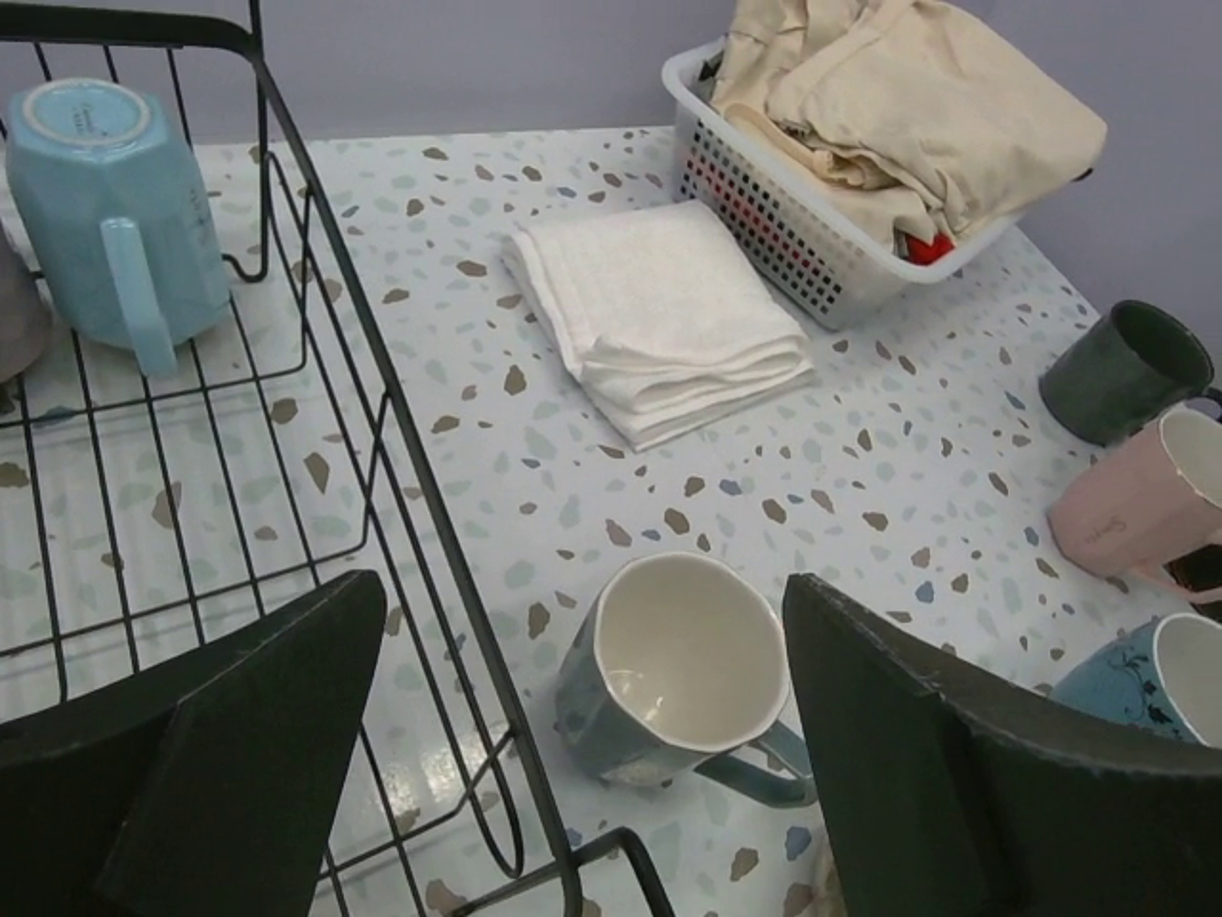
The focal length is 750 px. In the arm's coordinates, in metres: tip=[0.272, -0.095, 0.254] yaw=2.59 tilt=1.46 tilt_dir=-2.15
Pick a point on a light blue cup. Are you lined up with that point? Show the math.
Light blue cup: pixel (107, 186)
Where the gripper would land, going straight down: (515, 717)
Error right in the picture ≈ -0.191 m
Error up in the picture ≈ 0.219 m
Picture right, in the arm's axes = (cos(yaw), sin(yaw)) = (cos(2.59), sin(2.59)) = (-0.852, 0.524)
Picture up, in the arm's axes = (-sin(yaw), cos(yaw)) = (-0.524, -0.852)
Move = error right * picture right + error up * picture up = -0.191 * (-0.852, 0.524) + 0.219 * (-0.524, -0.852) = (0.048, -0.287) m
Target = tip + move = (0.272, -0.095) + (0.048, -0.287) = (0.320, -0.382) m
Distance to move = sqrt(0.048^2 + (-0.287)^2) = 0.291 m
Lined up (within 0.02 m)? 0.291 >= 0.02, so no
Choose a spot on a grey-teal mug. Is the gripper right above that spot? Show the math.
Grey-teal mug: pixel (676, 669)
Where the gripper would land, going straight down: (515, 717)
Error right in the picture ≈ 0.086 m
Error up in the picture ≈ 0.057 m
Picture right, in the arm's axes = (cos(yaw), sin(yaw)) = (cos(2.59), sin(2.59)) = (-0.852, 0.524)
Picture up, in the arm's axes = (-sin(yaw), cos(yaw)) = (-0.524, -0.852)
Move = error right * picture right + error up * picture up = 0.086 * (-0.852, 0.524) + 0.057 * (-0.524, -0.852) = (-0.103, -0.004) m
Target = tip + move = (0.272, -0.095) + (-0.103, -0.004) = (0.169, -0.099) m
Distance to move = sqrt((-0.103)^2 + (-0.004)^2) = 0.103 m
Lined up (within 0.02 m)? 0.103 >= 0.02, so no
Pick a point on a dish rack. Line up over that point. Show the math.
Dish rack: pixel (180, 505)
Where the gripper would land, going straight down: (515, 717)
Error right in the picture ≈ -0.161 m
Error up in the picture ≈ 0.137 m
Picture right, in the arm's axes = (cos(yaw), sin(yaw)) = (cos(2.59), sin(2.59)) = (-0.852, 0.524)
Picture up, in the arm's axes = (-sin(yaw), cos(yaw)) = (-0.524, -0.852)
Move = error right * picture right + error up * picture up = -0.161 * (-0.852, 0.524) + 0.137 * (-0.524, -0.852) = (0.065, -0.201) m
Target = tip + move = (0.272, -0.095) + (0.065, -0.201) = (0.337, -0.296) m
Distance to move = sqrt(0.065^2 + (-0.201)^2) = 0.211 m
Lined up before the move (within 0.02 m)? 0.211 >= 0.02, so no
